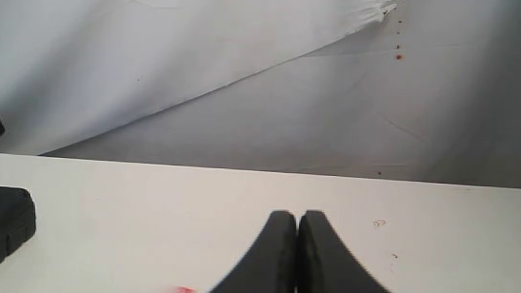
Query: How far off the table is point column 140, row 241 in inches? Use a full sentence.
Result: Measured up from the table, point column 140, row 241 is at 0.0 inches.
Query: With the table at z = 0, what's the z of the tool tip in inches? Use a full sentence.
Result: The tool tip's height over the table is 9.2 inches.
